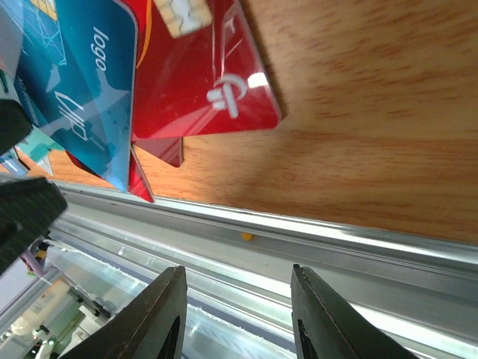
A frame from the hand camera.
Which way do you tap the blue card seen at (75, 74), left or right in this view, to open the gap between it and the gold chip seen at (184, 16)?
Left.

Looking through the back of a transparency of this image, is the blue card seen at (75, 74) on the right or left of the gold chip seen at (184, 16)?
Right.

After exchanging the positions of the gold chip seen at (184, 16) and the blue card seen at (75, 74), would the camera see the blue card seen at (75, 74) as the nearer of the two?
Yes.

